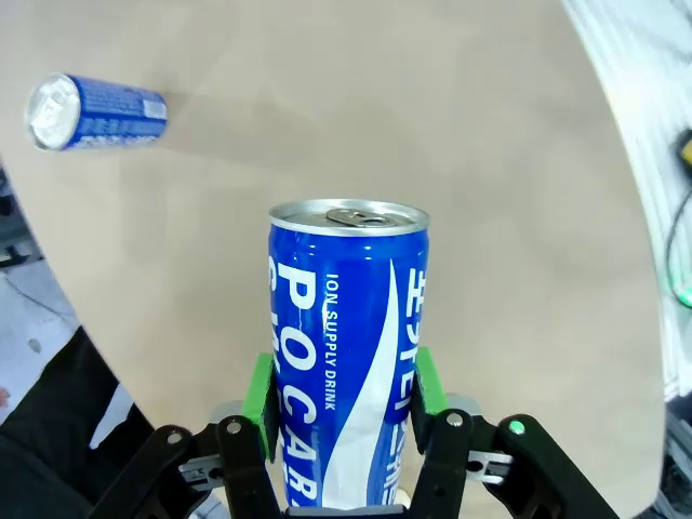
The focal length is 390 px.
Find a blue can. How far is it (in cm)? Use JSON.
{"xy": [347, 258], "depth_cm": 10.2}
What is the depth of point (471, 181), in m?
0.320
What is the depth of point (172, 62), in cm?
29.8
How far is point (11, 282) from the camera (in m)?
1.279
